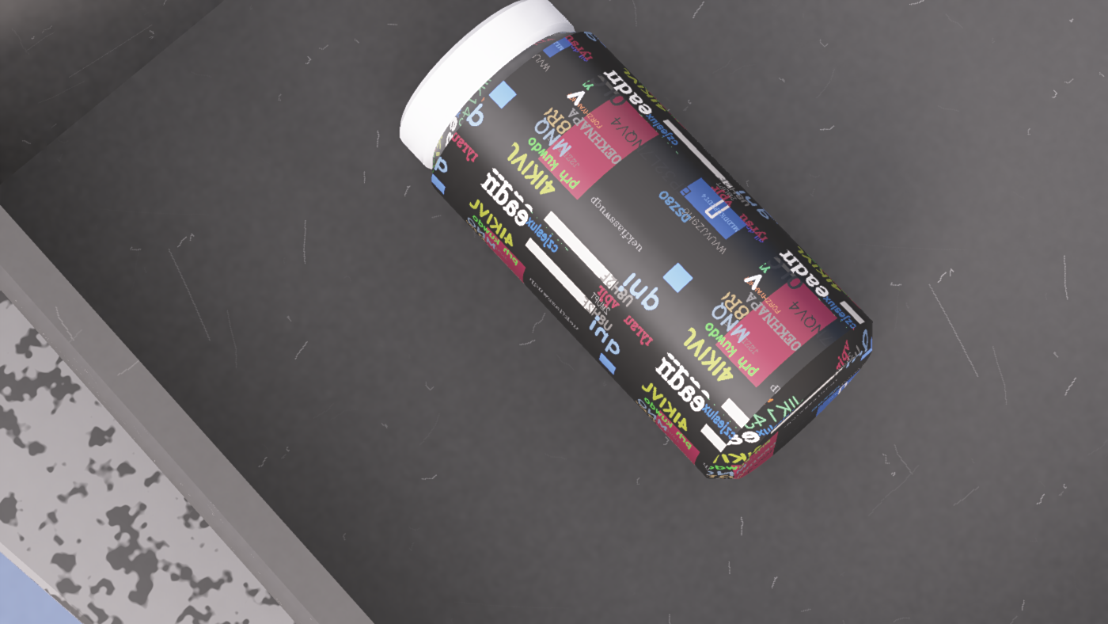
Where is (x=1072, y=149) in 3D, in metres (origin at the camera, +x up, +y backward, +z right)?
(0.053, -0.891, 0.168)

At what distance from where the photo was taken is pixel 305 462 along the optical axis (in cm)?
86.4

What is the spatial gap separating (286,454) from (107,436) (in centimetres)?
5.8

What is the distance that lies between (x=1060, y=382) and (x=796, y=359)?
0.114m

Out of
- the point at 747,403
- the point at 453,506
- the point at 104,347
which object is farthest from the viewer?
the point at 453,506

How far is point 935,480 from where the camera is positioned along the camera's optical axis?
2.826 ft

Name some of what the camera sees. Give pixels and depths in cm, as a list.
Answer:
- jar (635, 237): 81.2 cm

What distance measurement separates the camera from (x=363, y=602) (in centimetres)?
85.2

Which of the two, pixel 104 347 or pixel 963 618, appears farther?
pixel 963 618

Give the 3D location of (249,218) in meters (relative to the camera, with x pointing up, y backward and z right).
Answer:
(0.030, -0.886, -0.098)

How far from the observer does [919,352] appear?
2.863 ft

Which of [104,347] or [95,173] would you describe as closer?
[104,347]

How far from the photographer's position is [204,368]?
34.33 inches

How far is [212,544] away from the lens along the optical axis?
860 millimetres

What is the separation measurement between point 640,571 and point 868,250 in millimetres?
128

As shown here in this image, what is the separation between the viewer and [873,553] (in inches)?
33.67

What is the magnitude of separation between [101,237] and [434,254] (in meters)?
0.107

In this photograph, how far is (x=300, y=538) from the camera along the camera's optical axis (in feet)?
2.812
